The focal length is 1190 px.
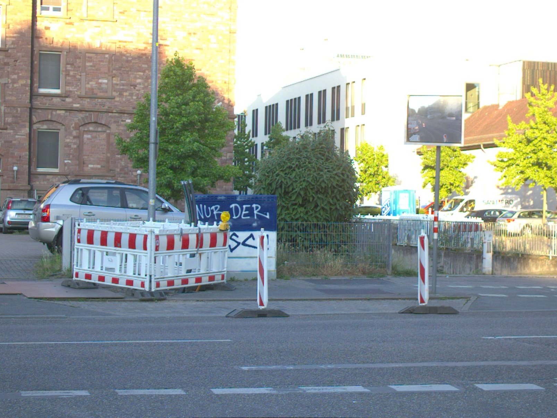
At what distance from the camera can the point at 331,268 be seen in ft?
78.2

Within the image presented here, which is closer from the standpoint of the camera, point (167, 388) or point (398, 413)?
point (398, 413)

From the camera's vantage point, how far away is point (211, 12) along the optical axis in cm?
6032

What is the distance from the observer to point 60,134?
192ft

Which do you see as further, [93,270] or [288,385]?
[93,270]

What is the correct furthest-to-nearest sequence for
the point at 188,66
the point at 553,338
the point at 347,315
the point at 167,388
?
the point at 188,66 → the point at 347,315 → the point at 553,338 → the point at 167,388

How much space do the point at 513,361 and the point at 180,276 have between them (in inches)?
348

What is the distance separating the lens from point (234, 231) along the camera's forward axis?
67.4 ft

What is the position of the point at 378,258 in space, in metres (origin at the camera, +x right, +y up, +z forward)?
(2.04, -1.00, 24.37)

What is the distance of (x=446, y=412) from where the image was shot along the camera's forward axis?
8309mm

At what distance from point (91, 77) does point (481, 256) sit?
2959 cm

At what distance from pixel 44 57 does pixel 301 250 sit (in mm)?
36024

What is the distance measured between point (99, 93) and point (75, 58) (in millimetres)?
2021

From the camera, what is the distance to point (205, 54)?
60.2 metres

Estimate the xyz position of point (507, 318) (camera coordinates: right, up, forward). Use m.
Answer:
(3.28, -1.56, 17.18)

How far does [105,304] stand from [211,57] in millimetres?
43221

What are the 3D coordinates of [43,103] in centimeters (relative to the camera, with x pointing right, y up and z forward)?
(-1138, 509, 5774)

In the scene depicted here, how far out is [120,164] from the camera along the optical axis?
59206 mm

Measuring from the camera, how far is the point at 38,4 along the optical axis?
57373 millimetres

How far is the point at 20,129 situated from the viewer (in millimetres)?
57204

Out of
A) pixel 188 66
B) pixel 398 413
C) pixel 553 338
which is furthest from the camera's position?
pixel 188 66

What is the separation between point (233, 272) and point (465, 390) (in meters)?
11.6

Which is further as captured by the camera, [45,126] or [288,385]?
[45,126]
